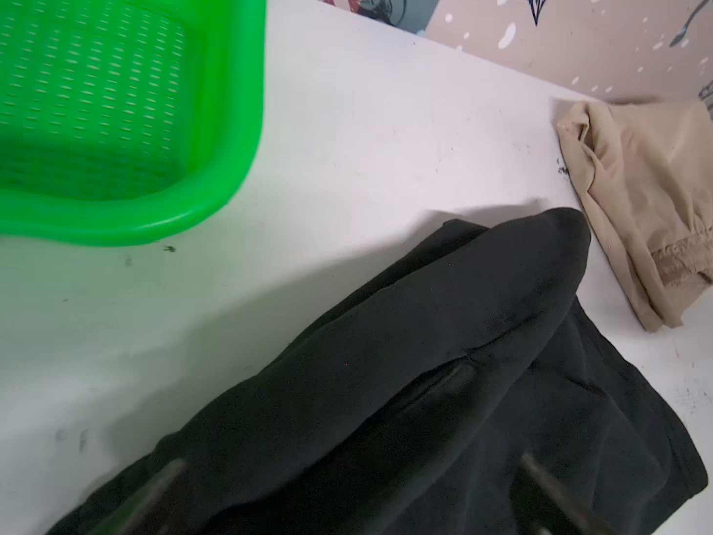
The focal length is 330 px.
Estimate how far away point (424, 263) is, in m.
0.262
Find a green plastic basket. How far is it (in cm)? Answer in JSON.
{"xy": [35, 128], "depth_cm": 20.1}
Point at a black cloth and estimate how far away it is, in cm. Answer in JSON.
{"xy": [390, 398], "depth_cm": 18.8}
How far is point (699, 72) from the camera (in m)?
0.520
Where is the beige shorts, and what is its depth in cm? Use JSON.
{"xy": [644, 194], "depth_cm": 42.0}
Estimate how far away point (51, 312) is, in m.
0.182
